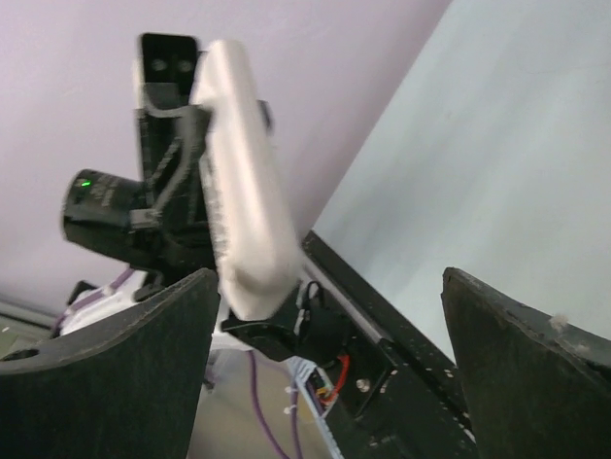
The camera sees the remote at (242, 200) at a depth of 0.16 m.
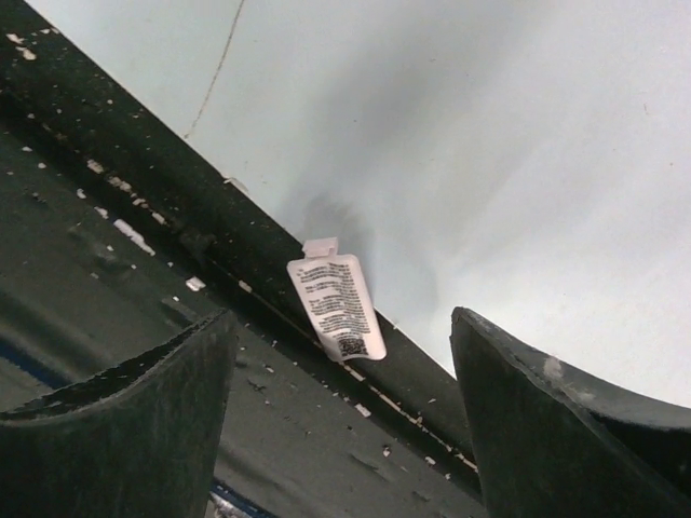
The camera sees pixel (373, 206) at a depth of 0.15 m.
